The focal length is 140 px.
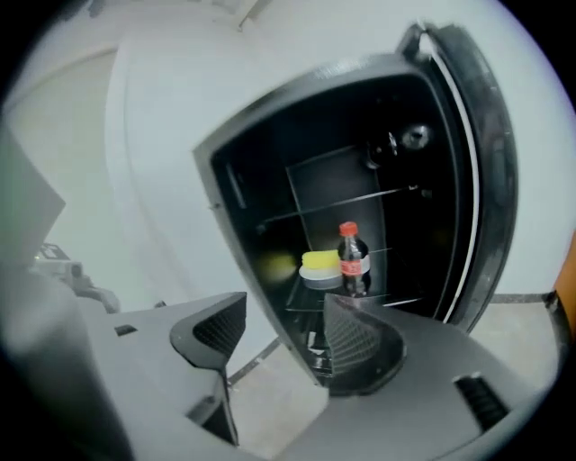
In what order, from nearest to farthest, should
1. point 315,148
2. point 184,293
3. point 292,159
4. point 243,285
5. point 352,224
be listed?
point 352,224 < point 315,148 < point 292,159 < point 184,293 < point 243,285

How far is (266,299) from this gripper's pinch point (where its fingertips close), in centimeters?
17.5

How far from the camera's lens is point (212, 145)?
0.172m

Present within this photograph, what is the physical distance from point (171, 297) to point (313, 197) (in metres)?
0.701

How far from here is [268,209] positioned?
313mm

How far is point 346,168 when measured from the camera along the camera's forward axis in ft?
1.236

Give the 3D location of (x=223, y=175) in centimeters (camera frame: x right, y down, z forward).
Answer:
(-11.1, -9.1, 20.8)

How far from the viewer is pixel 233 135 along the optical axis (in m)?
0.164

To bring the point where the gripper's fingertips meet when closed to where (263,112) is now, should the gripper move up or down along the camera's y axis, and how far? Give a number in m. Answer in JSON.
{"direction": "up", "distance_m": 0.199}

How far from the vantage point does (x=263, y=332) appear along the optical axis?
0.712 meters

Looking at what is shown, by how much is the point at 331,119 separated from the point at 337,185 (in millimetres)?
247

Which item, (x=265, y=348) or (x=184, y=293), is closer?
(x=184, y=293)

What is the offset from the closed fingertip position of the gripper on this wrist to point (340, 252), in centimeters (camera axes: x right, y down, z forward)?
(10.6, -0.8, 14.3)

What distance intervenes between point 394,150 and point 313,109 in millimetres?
142

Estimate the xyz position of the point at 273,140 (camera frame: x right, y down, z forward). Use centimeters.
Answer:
(-2.8, -15.8, 21.5)

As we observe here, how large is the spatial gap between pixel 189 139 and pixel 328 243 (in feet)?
2.465

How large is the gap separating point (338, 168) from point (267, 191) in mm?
234

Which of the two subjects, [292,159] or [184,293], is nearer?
[292,159]

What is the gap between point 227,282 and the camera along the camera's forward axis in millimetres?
600

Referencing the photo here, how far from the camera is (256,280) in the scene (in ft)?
0.786

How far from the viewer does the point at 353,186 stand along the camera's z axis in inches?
15.21

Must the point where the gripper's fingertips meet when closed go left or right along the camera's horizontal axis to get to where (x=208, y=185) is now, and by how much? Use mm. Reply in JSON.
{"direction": "left", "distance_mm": 125}

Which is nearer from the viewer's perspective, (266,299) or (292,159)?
(266,299)

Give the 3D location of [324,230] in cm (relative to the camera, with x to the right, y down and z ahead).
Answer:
(12.6, 0.7, 47.5)

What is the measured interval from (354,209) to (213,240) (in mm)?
582

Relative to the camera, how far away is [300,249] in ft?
1.417

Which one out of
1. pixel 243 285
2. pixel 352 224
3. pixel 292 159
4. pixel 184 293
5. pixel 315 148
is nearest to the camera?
pixel 352 224
